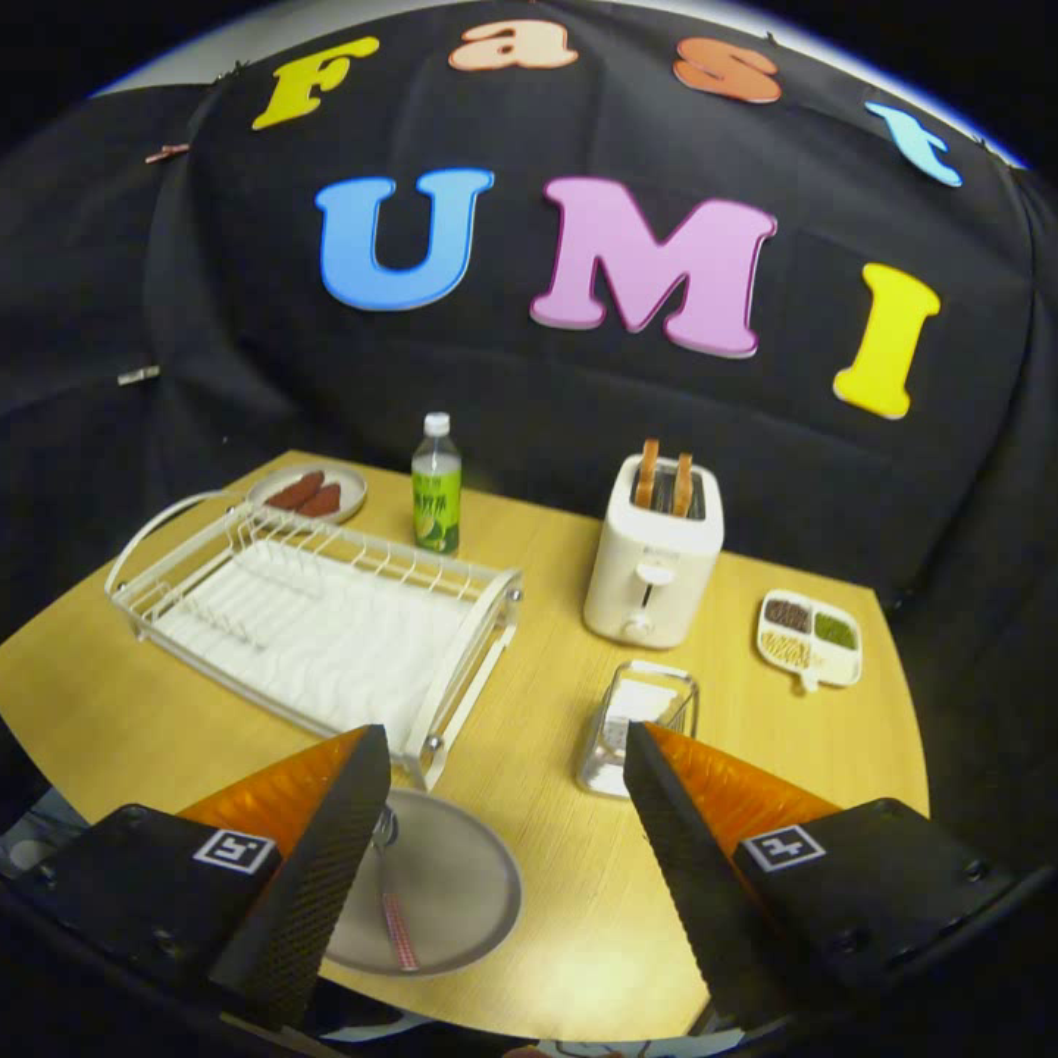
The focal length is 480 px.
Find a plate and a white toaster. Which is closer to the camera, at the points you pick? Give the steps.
Plate: pixel (454, 879), depth ~ 27.3 cm
White toaster: pixel (657, 548), depth ~ 44.6 cm
Depths: 27.3 < 44.6
Closer: plate
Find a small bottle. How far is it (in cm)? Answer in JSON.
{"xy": [435, 460], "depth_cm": 54.8}
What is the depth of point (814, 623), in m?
0.536
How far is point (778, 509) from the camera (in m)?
0.757
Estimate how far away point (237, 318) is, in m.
0.757
